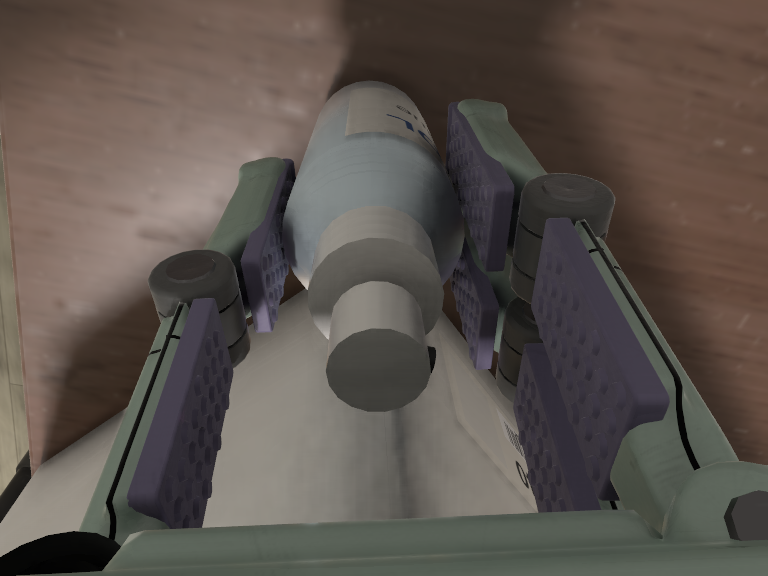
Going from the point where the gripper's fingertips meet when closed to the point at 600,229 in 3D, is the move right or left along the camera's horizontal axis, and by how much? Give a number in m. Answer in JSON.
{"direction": "right", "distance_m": 0.037}

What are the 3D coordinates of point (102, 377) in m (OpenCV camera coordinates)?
(-0.133, 0.042, 0.257)

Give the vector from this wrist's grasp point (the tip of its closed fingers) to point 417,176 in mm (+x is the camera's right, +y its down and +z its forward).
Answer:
(9, -6, -20)

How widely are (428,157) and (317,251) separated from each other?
3.5 centimetres

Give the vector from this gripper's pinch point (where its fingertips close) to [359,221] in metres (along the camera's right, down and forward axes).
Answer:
(-0.002, 0.004, -0.033)

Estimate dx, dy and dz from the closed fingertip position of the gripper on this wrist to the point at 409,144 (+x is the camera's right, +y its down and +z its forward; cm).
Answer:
(0.8, -1.5, -1.1)

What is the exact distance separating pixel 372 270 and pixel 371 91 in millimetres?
93

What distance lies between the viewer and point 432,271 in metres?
0.09

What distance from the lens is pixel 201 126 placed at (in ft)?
0.67

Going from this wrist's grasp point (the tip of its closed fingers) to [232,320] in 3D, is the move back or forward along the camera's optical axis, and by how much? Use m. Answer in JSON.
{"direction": "back", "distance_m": 0.031}

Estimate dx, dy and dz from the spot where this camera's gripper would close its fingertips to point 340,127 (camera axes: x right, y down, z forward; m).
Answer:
(-0.008, -0.023, 0.002)

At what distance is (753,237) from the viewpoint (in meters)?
0.23

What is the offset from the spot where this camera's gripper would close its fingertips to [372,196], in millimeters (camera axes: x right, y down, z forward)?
(1, -2, -25)

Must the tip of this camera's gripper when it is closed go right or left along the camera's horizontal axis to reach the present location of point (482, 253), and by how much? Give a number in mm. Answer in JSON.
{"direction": "right", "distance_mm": 21}

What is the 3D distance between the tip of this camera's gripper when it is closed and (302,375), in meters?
0.07

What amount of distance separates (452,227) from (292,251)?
3.5 centimetres

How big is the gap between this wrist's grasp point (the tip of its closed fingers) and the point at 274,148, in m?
0.10

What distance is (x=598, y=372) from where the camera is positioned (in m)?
0.06

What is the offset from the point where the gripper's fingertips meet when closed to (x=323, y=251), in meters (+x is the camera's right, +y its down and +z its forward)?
(-0.008, 0.010, -0.034)

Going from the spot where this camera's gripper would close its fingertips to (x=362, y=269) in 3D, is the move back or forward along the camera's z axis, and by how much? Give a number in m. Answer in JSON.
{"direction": "back", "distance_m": 0.037}
